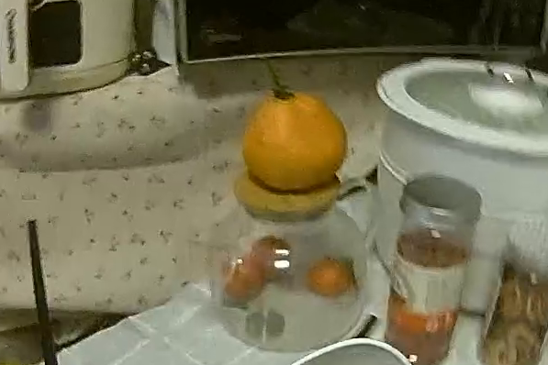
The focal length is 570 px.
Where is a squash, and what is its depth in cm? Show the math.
Pixel: (296, 145)
Edges: (279, 191), (311, 94)
Size in pixels = √((311 - 279)² + (191 - 94)²) = 102 px
Physical size ≈ 7.6 cm
Distance from the camera = focal length · physical size / size in pixels = 570 · 7.6 / 102 = 42.5 cm
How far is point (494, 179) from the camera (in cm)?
41.4
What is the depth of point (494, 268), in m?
0.447
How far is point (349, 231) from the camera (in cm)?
47.6
